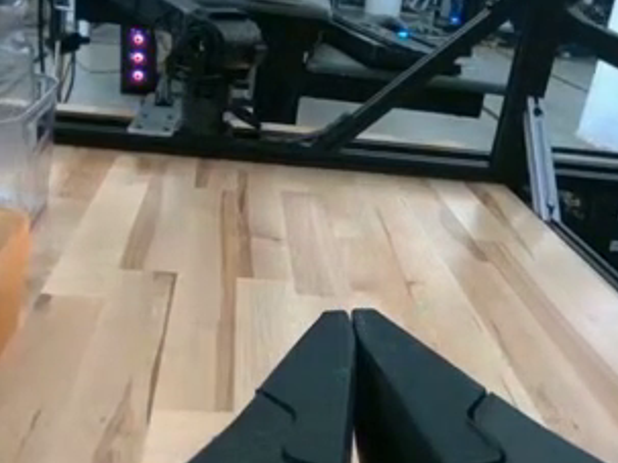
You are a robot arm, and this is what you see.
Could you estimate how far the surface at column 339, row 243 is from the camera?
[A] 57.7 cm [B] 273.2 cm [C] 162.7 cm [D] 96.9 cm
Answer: A
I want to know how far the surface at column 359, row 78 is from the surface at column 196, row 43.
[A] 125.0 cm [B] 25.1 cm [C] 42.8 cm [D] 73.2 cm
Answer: C
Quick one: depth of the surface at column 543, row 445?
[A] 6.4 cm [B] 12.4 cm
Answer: A
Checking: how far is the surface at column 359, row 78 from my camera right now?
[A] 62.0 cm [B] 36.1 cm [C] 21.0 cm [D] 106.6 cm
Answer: D
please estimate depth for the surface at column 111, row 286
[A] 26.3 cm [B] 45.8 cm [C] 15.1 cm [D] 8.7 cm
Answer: B
